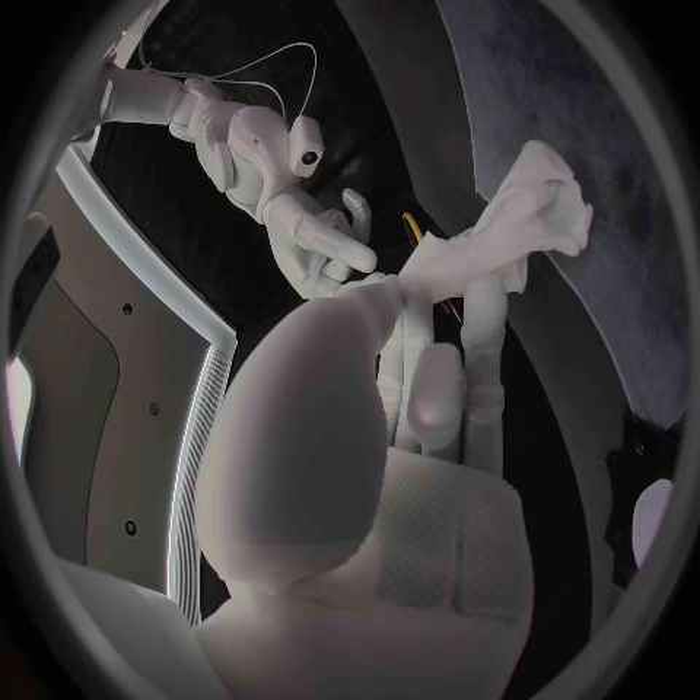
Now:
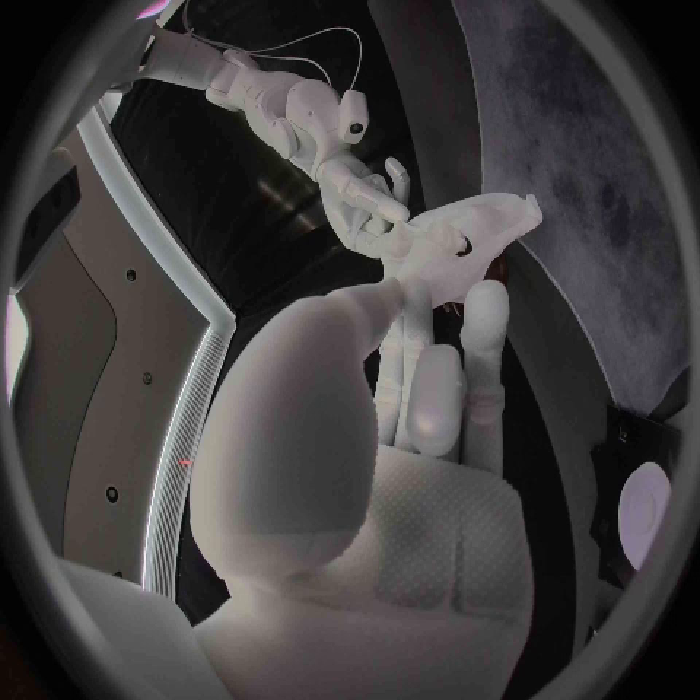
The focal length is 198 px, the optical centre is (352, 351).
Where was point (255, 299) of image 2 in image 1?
[254, 312]
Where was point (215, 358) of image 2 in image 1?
[219, 377]
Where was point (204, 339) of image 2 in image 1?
[207, 359]
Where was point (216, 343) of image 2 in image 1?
[219, 362]
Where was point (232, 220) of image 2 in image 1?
[221, 239]
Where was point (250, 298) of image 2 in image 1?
[248, 312]
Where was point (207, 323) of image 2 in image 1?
[208, 343]
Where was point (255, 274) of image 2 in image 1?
[251, 288]
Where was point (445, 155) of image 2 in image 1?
[430, 140]
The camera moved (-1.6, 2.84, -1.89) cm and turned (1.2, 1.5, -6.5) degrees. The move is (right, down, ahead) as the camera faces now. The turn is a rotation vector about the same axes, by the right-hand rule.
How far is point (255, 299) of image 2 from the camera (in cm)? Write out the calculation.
In image 1: (254, 312)
Lens distortion: too large to triangulate
Depth ~ 143.7 cm
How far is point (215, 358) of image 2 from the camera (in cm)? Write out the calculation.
In image 1: (219, 377)
Lens distortion: too large to triangulate
Depth ~ 129.3 cm
